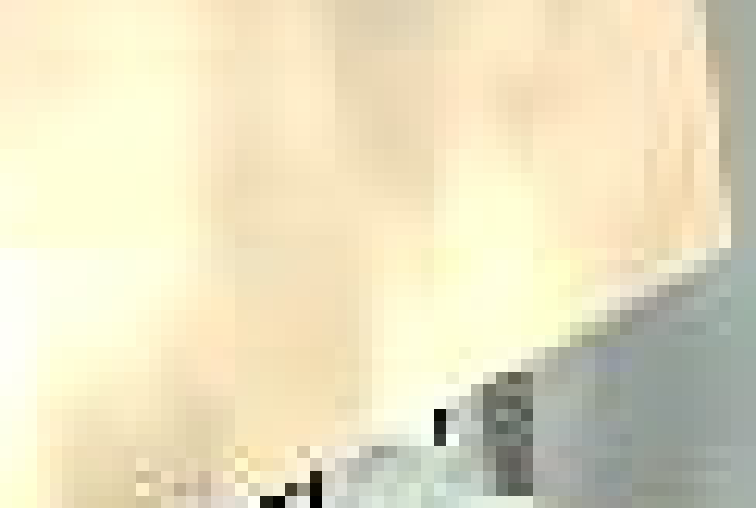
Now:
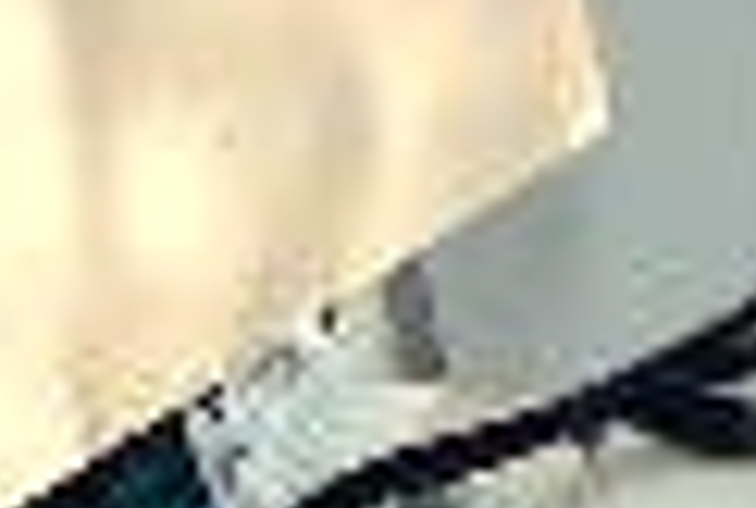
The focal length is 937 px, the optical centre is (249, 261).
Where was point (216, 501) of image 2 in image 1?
out of view
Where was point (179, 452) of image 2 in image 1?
out of view
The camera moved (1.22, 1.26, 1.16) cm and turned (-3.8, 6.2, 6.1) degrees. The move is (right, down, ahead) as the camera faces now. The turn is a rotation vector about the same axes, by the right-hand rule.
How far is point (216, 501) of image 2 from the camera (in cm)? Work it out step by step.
Same point in image 1: out of view, so can't triangulate
Estimated depth: about 52.5 cm
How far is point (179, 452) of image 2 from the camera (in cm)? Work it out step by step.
Same point in image 1: out of view, so can't triangulate
Estimated depth: about 51.4 cm
